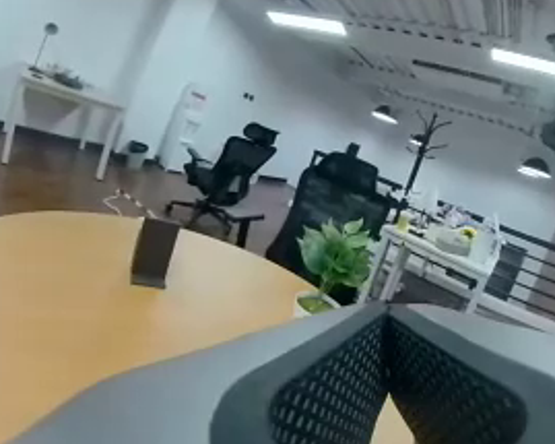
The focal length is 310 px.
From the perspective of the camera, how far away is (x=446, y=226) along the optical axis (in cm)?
283.5

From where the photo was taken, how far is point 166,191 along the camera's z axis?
3.63 meters

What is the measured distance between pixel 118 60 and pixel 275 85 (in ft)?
9.02

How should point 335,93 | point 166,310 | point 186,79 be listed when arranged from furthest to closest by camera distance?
point 335,93, point 186,79, point 166,310

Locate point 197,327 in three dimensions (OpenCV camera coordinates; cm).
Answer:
(-17.5, 22.4, 70.2)

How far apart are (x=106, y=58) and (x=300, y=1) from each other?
2.84m

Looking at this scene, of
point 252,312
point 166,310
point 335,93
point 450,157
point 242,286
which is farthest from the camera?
point 335,93

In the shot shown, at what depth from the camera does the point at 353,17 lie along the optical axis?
380.9 cm

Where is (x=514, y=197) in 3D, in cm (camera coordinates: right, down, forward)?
(393.3, -23.1, 424.5)

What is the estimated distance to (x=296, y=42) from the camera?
16.573 ft

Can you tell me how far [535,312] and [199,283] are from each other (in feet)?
14.36

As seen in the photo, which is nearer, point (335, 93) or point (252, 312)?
point (252, 312)

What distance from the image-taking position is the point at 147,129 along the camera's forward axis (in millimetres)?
4000

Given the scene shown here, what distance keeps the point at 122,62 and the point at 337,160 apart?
3301mm

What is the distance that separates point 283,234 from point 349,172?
0.47 metres

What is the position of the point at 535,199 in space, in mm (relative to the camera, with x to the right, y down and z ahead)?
(4250, -159, 4058)

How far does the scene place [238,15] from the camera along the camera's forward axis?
13.635ft

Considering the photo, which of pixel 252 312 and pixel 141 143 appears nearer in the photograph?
pixel 252 312

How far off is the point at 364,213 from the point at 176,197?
2.57m

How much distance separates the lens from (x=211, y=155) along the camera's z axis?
517.3 cm

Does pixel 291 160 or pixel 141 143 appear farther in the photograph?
pixel 291 160

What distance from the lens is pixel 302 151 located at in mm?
5894

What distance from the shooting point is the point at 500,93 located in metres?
3.35
